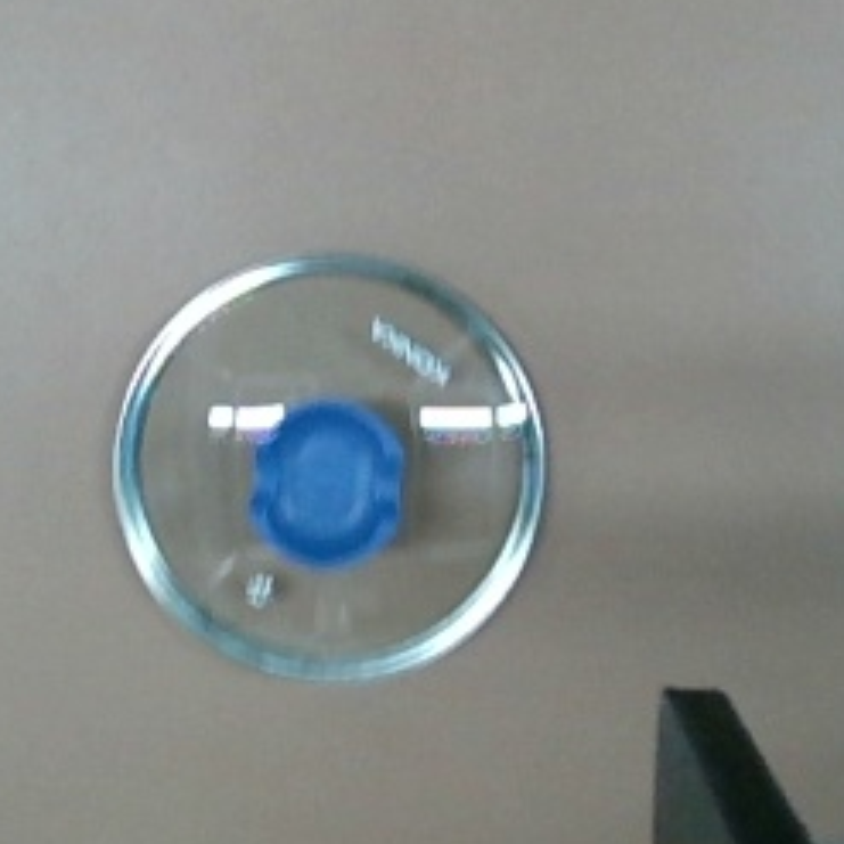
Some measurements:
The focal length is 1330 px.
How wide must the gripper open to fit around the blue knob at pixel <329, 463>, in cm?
I'd put it at 5 cm.
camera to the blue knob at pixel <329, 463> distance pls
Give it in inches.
The blue knob at pixel <329, 463> sits about 19 in away.
